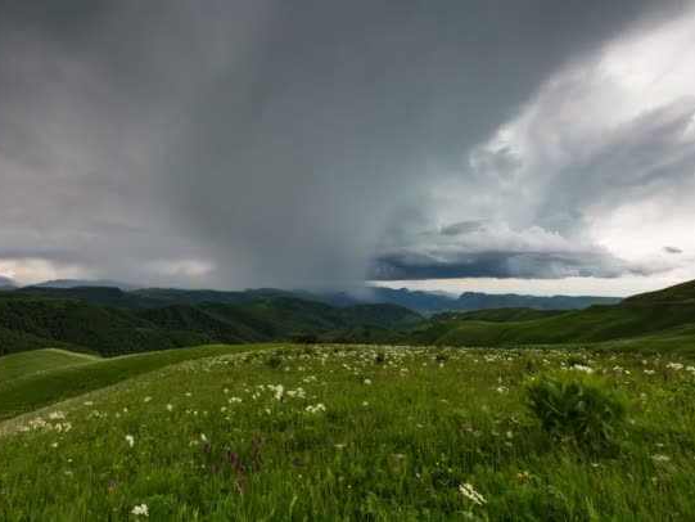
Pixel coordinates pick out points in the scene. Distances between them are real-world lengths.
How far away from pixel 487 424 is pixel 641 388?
5.69 meters

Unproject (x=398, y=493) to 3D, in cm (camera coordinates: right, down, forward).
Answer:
(55, 254, 369)

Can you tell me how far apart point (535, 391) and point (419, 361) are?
12897 mm

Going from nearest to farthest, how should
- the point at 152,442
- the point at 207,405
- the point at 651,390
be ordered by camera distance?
1. the point at 152,442
2. the point at 651,390
3. the point at 207,405

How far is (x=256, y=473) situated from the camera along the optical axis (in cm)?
417

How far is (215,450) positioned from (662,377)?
1240cm

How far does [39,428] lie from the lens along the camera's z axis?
10251mm

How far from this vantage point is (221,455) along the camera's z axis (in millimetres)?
5575

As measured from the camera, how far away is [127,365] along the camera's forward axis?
4779cm

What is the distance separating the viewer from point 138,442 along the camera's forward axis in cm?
674

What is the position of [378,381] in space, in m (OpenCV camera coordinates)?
(1.05, 4.30, 11.95)

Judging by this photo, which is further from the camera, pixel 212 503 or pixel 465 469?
pixel 465 469

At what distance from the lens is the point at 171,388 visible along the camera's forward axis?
623 inches

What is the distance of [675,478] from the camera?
137 inches

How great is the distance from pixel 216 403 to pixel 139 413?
2456mm

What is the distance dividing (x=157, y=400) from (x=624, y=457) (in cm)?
1427

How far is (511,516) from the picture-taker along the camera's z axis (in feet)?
10.1

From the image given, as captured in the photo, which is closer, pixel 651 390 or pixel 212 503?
pixel 212 503

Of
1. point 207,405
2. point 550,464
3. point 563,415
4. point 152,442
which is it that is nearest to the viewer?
point 550,464

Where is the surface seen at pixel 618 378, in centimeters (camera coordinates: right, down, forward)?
(782, 347, 1015)

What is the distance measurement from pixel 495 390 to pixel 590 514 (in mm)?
6963

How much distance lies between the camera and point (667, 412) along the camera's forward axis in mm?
6395

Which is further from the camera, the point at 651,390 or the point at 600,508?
the point at 651,390
